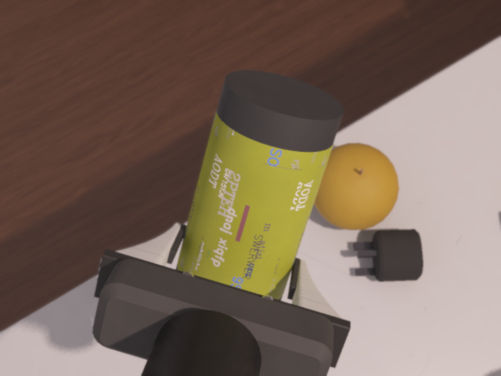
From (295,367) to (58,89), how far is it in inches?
46.56

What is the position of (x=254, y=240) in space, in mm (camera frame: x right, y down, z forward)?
(2, 23, 348)

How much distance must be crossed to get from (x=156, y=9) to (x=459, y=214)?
0.924 m

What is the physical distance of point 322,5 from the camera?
145.8 cm

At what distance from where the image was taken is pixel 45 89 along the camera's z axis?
1.400m

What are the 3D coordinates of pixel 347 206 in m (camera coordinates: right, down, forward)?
(0.076, 0.014, 0.615)

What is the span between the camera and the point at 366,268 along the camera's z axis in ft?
2.124

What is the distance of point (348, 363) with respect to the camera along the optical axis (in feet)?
2.084

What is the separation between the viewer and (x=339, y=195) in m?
0.615

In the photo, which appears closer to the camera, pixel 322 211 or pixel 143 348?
pixel 143 348

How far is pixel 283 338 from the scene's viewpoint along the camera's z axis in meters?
0.299

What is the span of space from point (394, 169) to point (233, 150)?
1.054ft

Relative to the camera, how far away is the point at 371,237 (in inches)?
26.26

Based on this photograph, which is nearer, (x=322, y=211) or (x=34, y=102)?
(x=322, y=211)

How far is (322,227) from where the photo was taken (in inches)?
26.35

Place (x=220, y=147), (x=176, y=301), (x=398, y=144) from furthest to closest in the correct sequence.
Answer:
(x=398, y=144) > (x=220, y=147) > (x=176, y=301)

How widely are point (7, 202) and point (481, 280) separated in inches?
35.91
